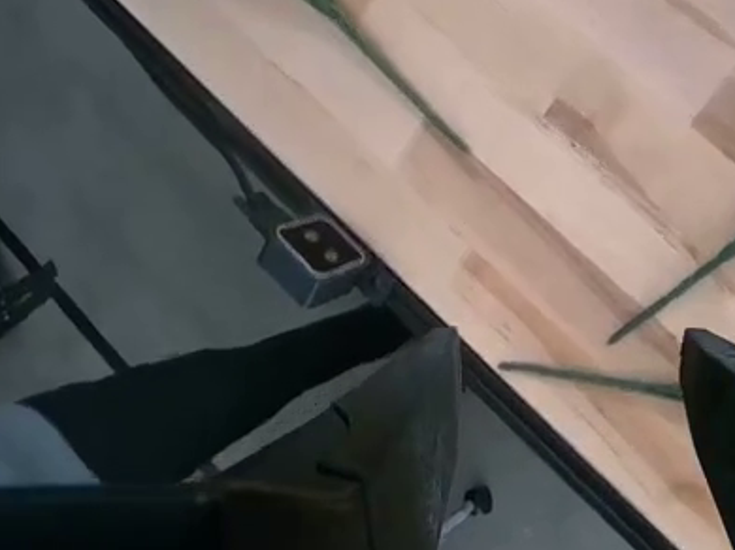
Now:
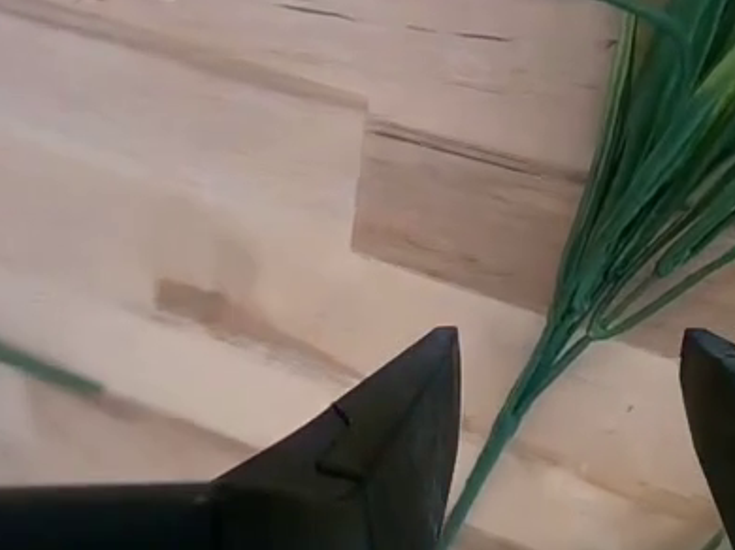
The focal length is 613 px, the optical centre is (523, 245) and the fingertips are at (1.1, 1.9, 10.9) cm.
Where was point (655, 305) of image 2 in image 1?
out of view
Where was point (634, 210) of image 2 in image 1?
out of view
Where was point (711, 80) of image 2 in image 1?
out of view
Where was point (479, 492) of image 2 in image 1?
[676, 298]
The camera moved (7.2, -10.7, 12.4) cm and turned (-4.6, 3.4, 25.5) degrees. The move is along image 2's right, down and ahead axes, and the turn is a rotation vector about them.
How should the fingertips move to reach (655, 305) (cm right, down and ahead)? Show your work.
In image 1: out of view, so can't triangulate
Estimated depth ≈ 15.3 cm
Right of the camera = (x - centre x) * depth / focal length = (655 - 523) * 15.3 / 613 = 3.3 cm
Down from the camera = (y - centre y) * depth / focal length = (305 - 245) * 15.3 / 613 = 1.5 cm
Offset = (right, down, depth) - fingertips = (3.3, 1.5, 15.3) - (1.1, 1.9, 10.9) = (2.2, -0.4, 4.4) cm
Would the fingertips close on that exact spot? no
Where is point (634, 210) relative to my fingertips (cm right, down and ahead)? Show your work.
In image 1: out of view, so can't triangulate
Estimated depth ≈ 13.6 cm
Right of the camera = (x - centre x) * depth / focal length = (634 - 523) * 13.6 / 613 = 2.5 cm
Down from the camera = (y - centre y) * depth / focal length = (210 - 245) * 13.6 / 613 = -0.8 cm
Offset = (right, down, depth) - fingertips = (2.5, -0.8, 13.6) - (1.1, 1.9, 10.9) = (1.4, -2.7, 2.7) cm
Would the fingertips close on that exact spot? no
